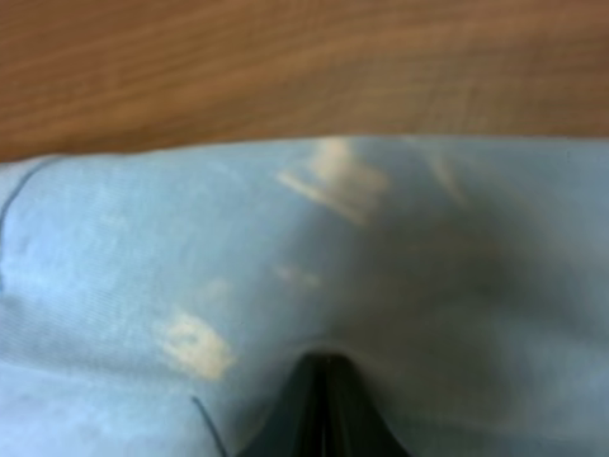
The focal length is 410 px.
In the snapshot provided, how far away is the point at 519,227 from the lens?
0.092 m

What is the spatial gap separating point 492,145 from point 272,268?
62 mm

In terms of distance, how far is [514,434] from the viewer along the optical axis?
0.090m

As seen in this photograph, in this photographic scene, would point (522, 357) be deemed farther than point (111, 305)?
No

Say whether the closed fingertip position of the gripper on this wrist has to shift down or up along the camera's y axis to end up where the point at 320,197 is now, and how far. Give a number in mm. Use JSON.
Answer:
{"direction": "up", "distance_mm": 42}

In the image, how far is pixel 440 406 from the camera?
0.308 feet

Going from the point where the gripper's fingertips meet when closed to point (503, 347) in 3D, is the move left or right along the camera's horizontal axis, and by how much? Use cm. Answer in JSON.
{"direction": "right", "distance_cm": 4.1}

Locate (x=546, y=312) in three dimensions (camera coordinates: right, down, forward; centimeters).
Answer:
(5.4, 1.9, 9.0)

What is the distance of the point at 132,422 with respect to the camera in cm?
11.1

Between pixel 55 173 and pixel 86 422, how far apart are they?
70 mm

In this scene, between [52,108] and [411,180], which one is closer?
[411,180]

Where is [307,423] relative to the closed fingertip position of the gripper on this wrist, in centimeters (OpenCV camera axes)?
(-0.3, -0.4, -3.0)

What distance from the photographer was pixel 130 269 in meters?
0.114

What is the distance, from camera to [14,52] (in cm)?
13.0

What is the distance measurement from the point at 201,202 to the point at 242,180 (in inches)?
0.51

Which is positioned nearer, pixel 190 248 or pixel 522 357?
pixel 522 357

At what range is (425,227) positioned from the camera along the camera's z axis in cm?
9.7

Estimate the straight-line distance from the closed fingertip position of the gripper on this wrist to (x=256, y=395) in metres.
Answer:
0.020

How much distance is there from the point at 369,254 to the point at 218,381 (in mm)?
51

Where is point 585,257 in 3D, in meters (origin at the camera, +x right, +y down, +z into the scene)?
(0.062, 0.006, 0.088)

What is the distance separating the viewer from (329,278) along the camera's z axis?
0.102 meters

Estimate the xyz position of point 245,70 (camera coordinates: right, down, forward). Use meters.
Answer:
(-0.016, -0.043, 0.113)

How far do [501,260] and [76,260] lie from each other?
0.112 m

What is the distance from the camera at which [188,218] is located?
0.367 feet

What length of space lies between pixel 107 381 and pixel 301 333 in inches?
2.18
